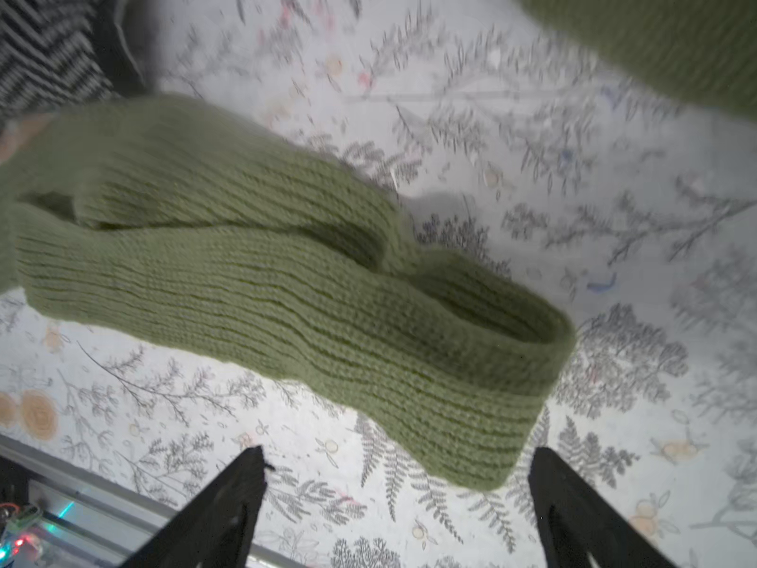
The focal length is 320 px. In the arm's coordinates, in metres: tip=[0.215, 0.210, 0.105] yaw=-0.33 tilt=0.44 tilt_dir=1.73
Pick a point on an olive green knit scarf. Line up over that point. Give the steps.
Olive green knit scarf: pixel (166, 226)
Where the gripper would land: (434, 363)
Offset right in the picture ≈ -0.169 m
Offset up in the picture ≈ 0.075 m
Picture right, in the arm's axes = (cos(yaw), sin(yaw)) = (cos(-0.33), sin(-0.33)) = (0.946, -0.324)
Picture up, in the arm's axes = (-sin(yaw), cos(yaw)) = (0.324, 0.946)
Move = offset right · picture right + offset up · picture up = -0.169 · (0.946, -0.324) + 0.075 · (0.324, 0.946) = (-0.136, 0.126) m
Goal = tip + move = (0.215, 0.210) + (-0.136, 0.126) = (0.079, 0.336) m
Distance to move = √((-0.136)² + 0.126²) = 0.185 m
Lined up already (within 0.02 m)? 0.185 ≥ 0.02, so no
